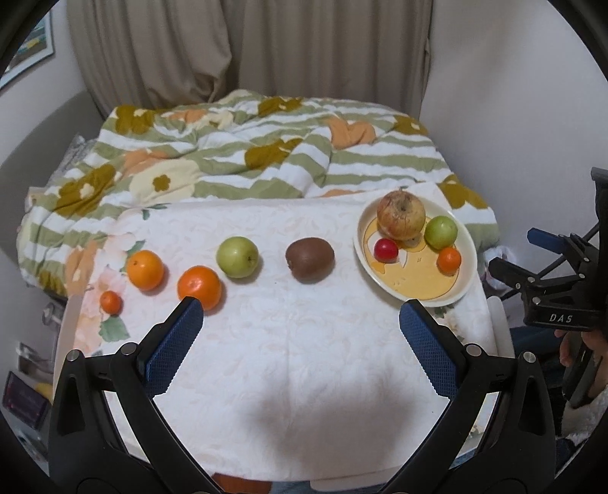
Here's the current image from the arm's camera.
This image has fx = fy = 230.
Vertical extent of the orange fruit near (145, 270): 4.7 centimeters
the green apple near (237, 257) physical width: 5.2 centimeters
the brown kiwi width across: 6.1 centimeters
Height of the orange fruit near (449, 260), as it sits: 3.8 centimeters
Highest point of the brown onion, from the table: 6.7 centimeters
